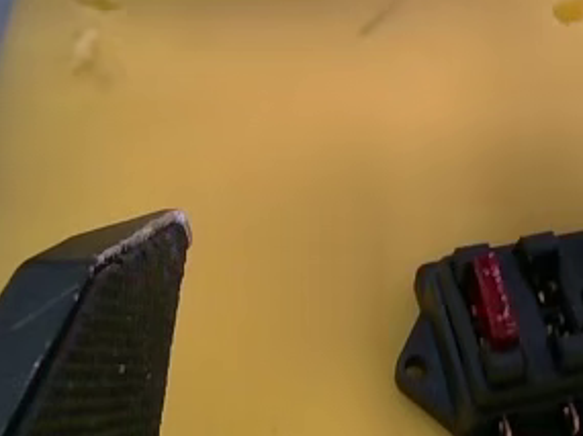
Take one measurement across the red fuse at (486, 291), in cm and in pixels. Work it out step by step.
True size ≈ 2.0 cm
Edges: (476, 258), (503, 348)
Apparent size = √((503 − 476)² + (348 − 258)²) = 94 px
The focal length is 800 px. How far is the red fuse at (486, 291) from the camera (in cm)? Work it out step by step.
Distance = focal length × true size / apparent size = 800 × 2.0 / 94 = 17.0 cm
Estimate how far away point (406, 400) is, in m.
0.180
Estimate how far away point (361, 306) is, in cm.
19.3
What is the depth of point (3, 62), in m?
0.239
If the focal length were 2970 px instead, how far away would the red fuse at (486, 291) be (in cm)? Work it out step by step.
Distance = focal length × true size / apparent size = 2970 × 2.0 / 94 = 63.2 cm
